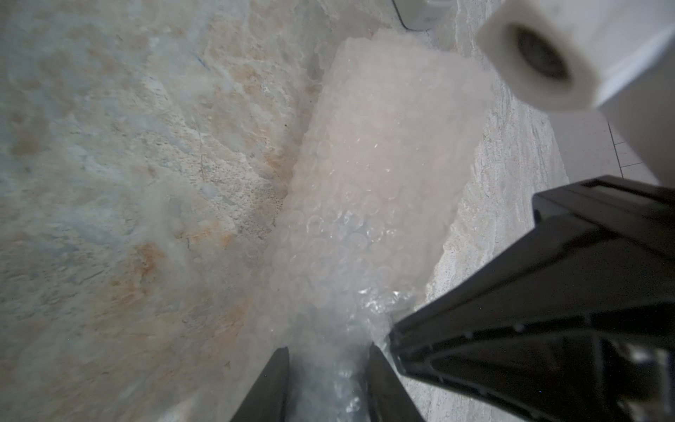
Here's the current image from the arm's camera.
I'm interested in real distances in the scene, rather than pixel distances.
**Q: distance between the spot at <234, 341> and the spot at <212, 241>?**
1.8 inches

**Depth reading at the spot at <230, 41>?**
5.1 inches

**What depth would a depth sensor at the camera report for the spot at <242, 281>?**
4.7 inches

